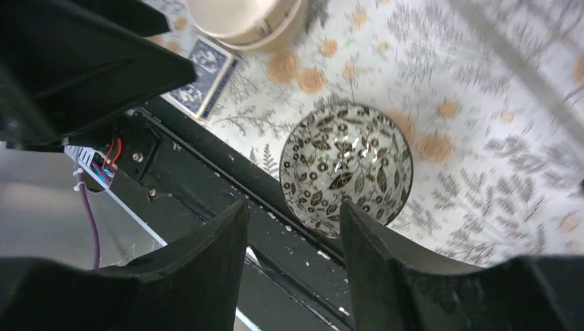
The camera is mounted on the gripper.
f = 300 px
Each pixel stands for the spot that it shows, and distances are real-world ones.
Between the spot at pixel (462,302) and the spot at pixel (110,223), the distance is 50.1 cm.
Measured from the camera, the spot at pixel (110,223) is 44.1 cm away.
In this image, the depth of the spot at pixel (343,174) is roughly 30.4 cm.
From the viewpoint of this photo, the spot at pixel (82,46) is 13.8 cm away.
